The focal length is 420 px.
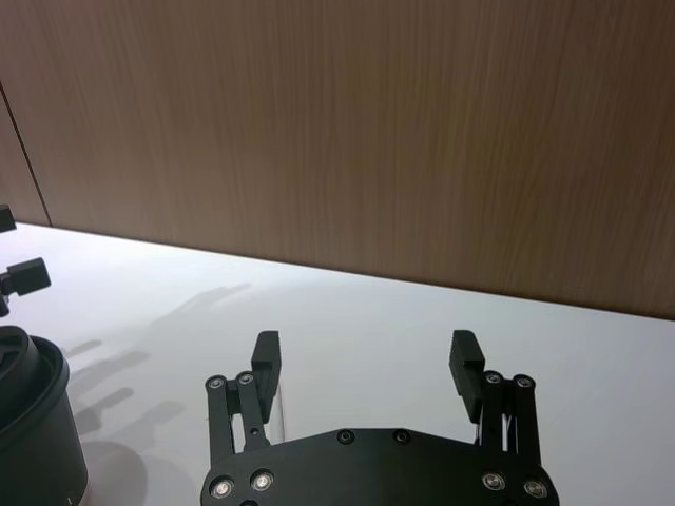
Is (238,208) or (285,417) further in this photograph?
(238,208)

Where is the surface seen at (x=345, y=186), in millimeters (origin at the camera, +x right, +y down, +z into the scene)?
(6, -69, 427)

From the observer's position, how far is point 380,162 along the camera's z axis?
0.403 metres

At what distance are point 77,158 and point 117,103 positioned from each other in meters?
0.116

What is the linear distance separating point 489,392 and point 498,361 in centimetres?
21.6

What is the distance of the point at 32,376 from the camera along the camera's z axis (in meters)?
0.193

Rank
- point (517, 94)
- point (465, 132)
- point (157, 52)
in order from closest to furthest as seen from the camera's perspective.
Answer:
point (517, 94)
point (465, 132)
point (157, 52)

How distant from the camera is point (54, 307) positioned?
1.395 feet

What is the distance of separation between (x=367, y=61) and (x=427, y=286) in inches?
8.96

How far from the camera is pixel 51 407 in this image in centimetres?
18.9

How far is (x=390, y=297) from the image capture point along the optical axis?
423mm

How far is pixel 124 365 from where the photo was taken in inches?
13.55

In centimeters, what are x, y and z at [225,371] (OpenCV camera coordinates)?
(-9.3, 9.6, 33.5)

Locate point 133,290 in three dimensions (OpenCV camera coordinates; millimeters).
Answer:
(-225, 41, 450)

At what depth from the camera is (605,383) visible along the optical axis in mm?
317

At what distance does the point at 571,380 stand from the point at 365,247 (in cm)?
22.8

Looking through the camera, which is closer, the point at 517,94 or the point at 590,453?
the point at 590,453

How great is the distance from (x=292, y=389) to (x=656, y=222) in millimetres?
332

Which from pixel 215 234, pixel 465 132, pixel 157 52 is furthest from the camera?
pixel 215 234

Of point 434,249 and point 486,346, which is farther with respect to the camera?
point 434,249

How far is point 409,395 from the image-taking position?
0.309 metres

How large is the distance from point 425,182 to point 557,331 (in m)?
0.181

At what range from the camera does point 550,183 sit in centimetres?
36.0
